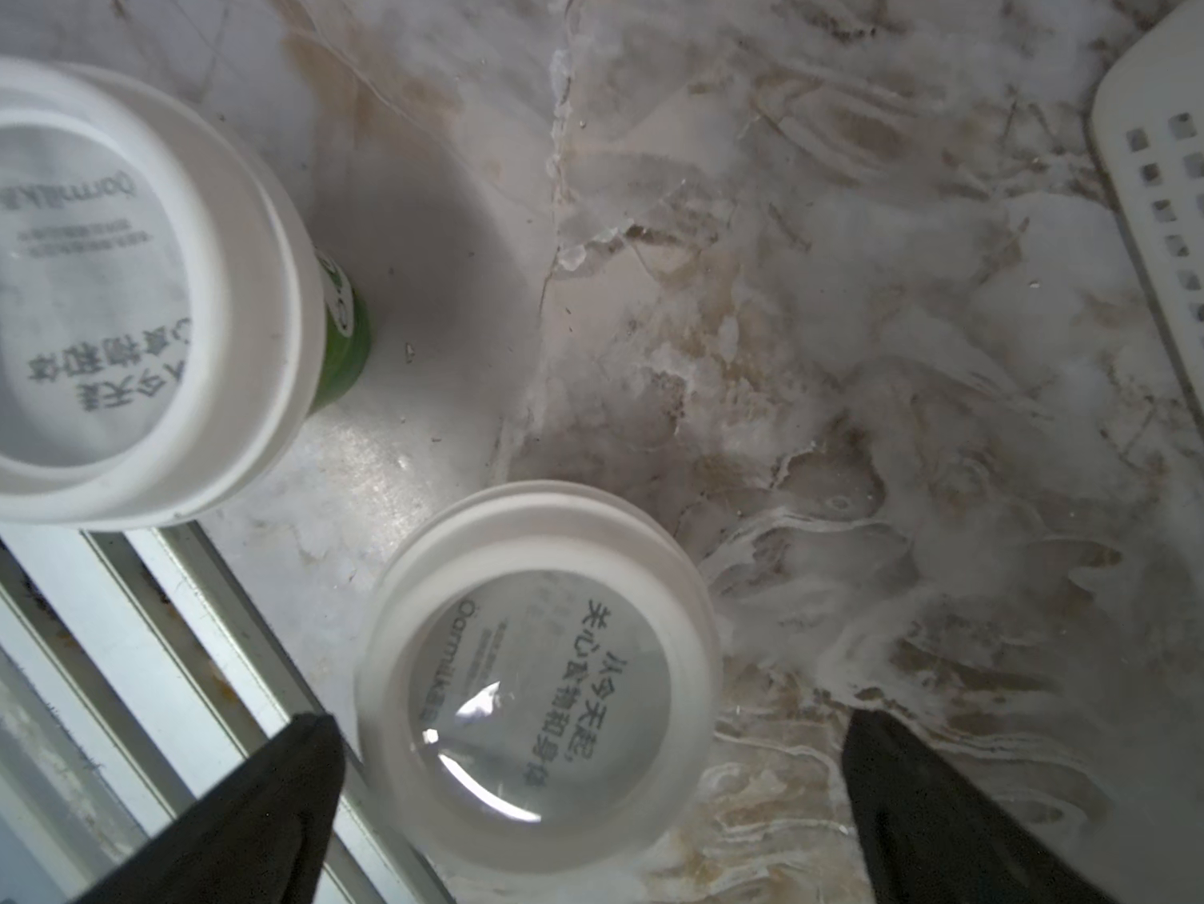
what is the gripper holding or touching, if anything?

it doesn't seem to be holding anything, though a white-rimmed container sits between its fingers.

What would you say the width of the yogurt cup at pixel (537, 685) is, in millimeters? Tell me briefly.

63 millimetres or so.

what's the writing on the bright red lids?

the lids aren't red, they're white and clear with dark chinese text and a brand name showing.

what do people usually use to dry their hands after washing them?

a towel

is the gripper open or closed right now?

it's open, with its two dark fingers spread wide apart.

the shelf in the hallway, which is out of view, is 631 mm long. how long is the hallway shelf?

the hallway shelf is 631 mm long.

